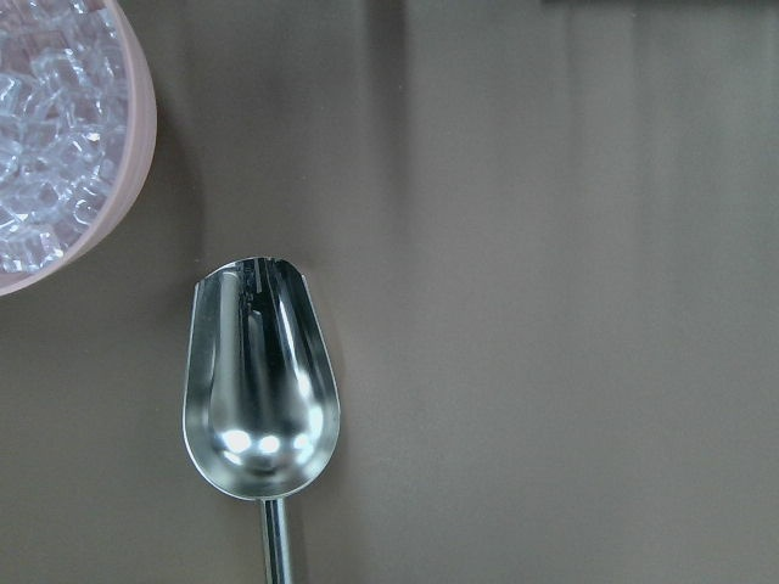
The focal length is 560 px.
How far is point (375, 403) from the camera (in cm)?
38.2
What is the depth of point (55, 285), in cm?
37.5
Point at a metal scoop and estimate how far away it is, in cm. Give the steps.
Location: (261, 396)
Edge pixels: (184, 420), (338, 420)
Apparent size = 338 - 184 = 154 px
True size: about 9.6 cm
Distance = focal length * true size / apparent size = 560 * 9.6 / 154 = 34.9 cm
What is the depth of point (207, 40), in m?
0.352
